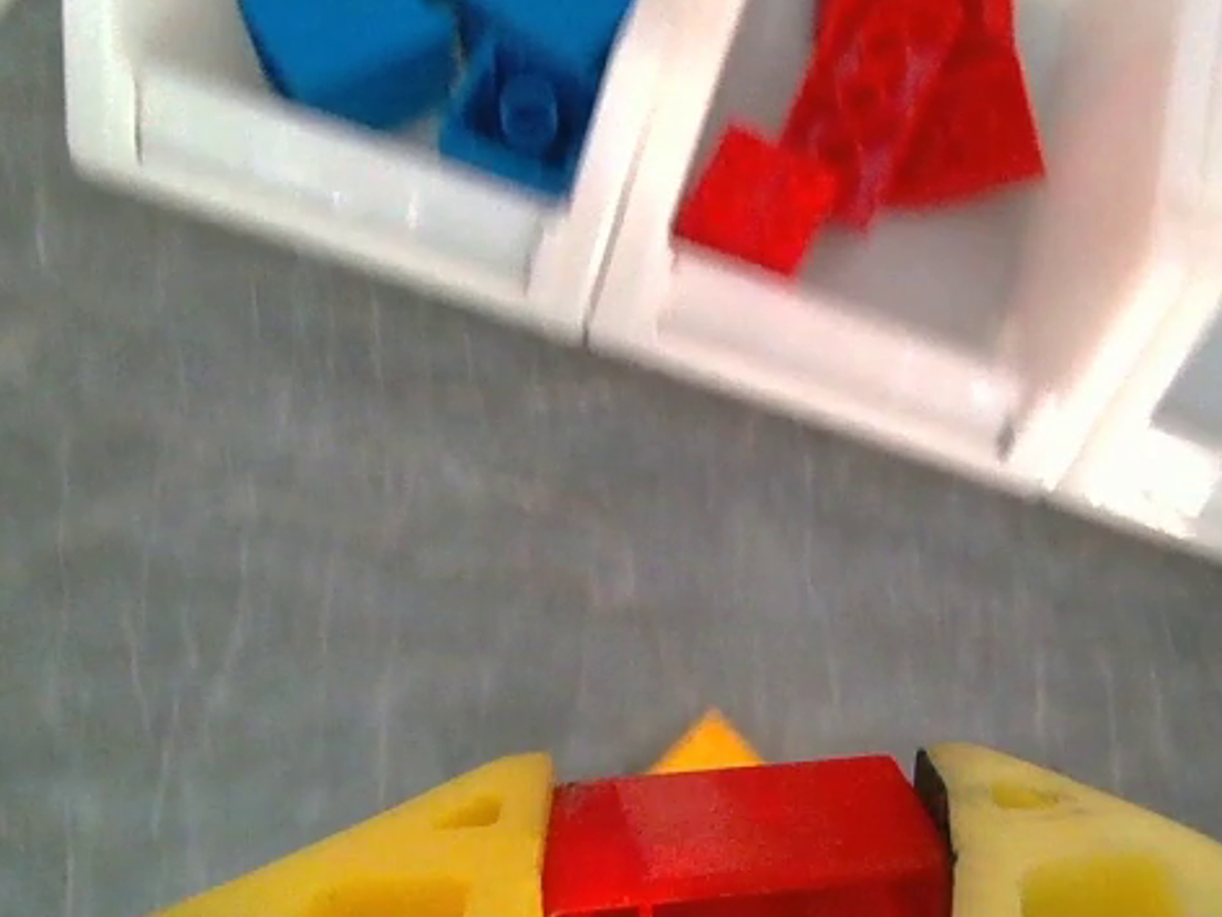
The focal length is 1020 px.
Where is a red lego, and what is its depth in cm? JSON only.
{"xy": [752, 907], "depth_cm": 7.7}
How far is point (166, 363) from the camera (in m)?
0.25
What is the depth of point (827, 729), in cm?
25.7
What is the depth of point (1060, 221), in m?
0.28
